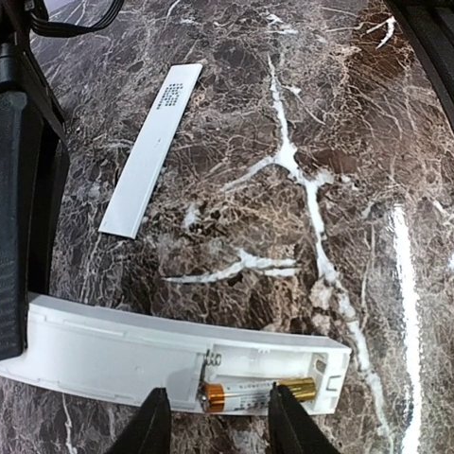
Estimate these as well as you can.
Query: In gripper-forward terms, how far away is the battery from the tips?
Result: 0.2 inches
Query: Could you work out how far sideways the hand must move to line up with the battery?
Result: right: 0.3 inches
